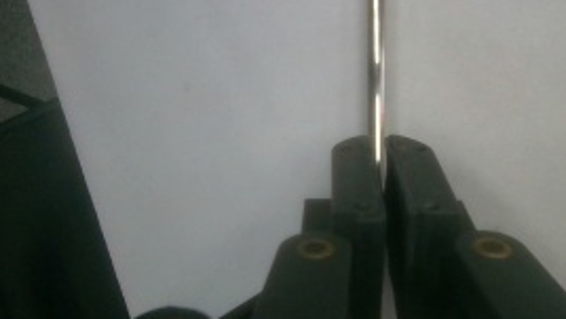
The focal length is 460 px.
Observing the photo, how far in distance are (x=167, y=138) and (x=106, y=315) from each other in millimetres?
88

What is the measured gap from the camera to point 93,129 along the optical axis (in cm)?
13.5

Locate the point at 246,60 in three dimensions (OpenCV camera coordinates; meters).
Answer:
(-0.010, -0.028, 0.131)

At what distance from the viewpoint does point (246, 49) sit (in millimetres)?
132

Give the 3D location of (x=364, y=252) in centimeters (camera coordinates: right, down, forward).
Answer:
(1.3, 1.5, 7.3)

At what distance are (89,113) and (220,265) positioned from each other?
0.059 metres

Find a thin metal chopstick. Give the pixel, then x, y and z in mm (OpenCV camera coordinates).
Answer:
[374,15], at (26, -41, 127)

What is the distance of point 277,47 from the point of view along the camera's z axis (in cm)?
13.1

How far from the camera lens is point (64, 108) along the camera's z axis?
140 millimetres

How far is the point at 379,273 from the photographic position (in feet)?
0.243

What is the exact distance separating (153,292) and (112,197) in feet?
0.092

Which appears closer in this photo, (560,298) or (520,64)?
(560,298)

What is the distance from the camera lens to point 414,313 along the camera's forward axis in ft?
0.247

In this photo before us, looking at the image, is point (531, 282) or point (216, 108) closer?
point (531, 282)

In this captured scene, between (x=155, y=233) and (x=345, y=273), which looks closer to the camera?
(x=345, y=273)

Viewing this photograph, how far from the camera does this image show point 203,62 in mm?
134

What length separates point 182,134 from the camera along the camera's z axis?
12.9cm

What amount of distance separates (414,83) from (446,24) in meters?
0.020
